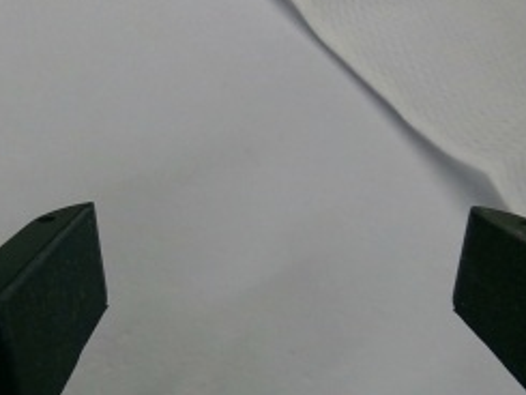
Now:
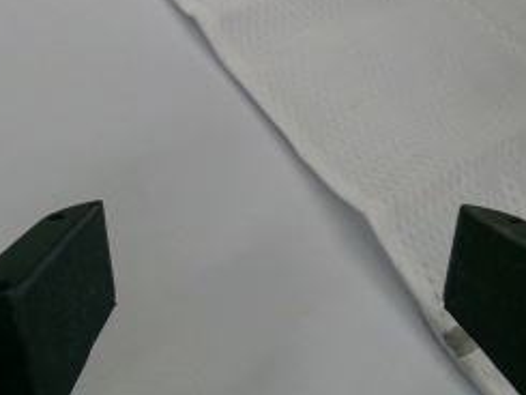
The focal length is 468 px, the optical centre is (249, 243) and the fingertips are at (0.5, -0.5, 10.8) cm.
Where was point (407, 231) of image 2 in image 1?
out of view
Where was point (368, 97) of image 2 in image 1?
[463, 69]
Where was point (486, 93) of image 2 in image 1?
out of view
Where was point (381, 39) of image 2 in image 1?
[466, 17]
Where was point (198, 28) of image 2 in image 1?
[289, 3]
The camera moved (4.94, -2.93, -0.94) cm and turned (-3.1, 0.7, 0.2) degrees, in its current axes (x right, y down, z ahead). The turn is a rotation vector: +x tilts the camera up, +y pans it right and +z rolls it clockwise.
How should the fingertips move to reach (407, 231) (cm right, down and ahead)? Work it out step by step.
Match in image 1: out of view, so can't triangulate
Depth ≈ 22.4 cm
Right of the camera = (x − centre x) × depth ÷ focal length = (407 − 249) × 22.4 ÷ 468 = 7.6 cm
Down from the camera = (y − centre y) × depth ÷ focal length = (231 − 243) × 22.4 ÷ 468 = -0.6 cm
Offset = (right, down, depth) − fingertips = (7.6, -0.6, 22.4) − (0.5, -0.5, 10.8) = (7.1, -0.1, 11.6) cm
Would the fingertips close on that exact spot? no
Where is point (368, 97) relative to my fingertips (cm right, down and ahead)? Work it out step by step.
Match in image 1: (463, 69)
Lens distortion: small
Corrected for the turn = (463, 69) rotated by (3.1, -0.7, -0.2) degrees = (460, 40)
Disparity in x = 460 − 368 = 92 px
Pixels from centre = 460 − 249 = 211 px
Depth = (focal length × move right − pixels from centre × move ahead) ÷ disparity = (468 × 4.94 − 211 × (-0.94)) ÷ 92 = (2311.92 − (-198.34)) ÷ 92 = 2510.26 ÷ 92 = 27.3 cm
Right of the camera = (x − centre x) × depth ÷ focal length = (368 − 249) × 27.3 ÷ 468 = 6.9 cm
Down from the camera = (y − centre y) × depth ÷ focal length = (97 − 243) × 27.3 ÷ 468 = -8.5 cm
Offset = (right, down, depth) − fingertips = (6.9, -8.5, 27.3) − (0.5, -0.5, 10.8) = (6.4, -8.0, 16.5) cm
Would the fingertips close on that exact spot? no
